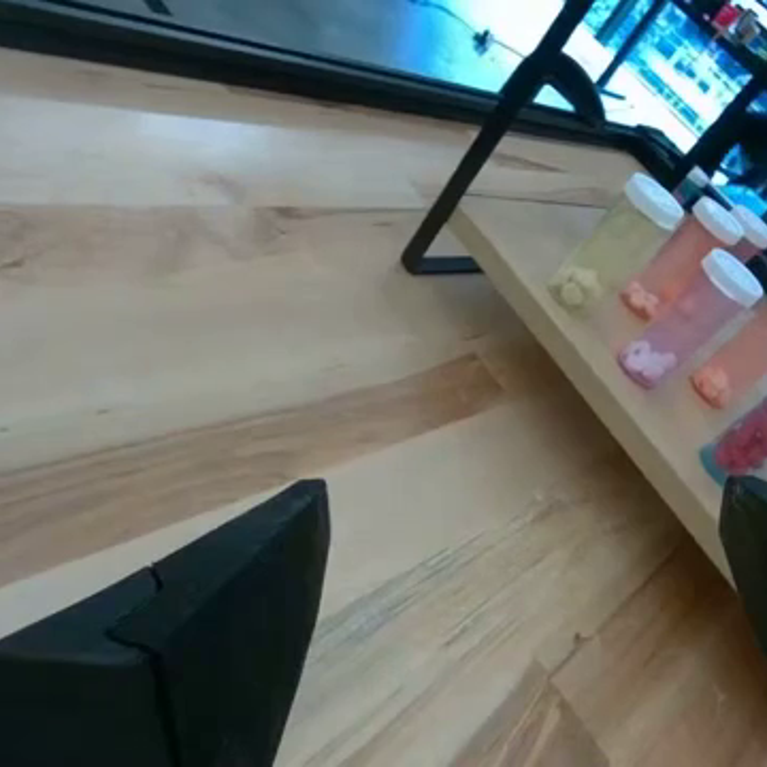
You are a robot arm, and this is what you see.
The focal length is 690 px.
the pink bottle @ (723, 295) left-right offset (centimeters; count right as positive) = 9.1
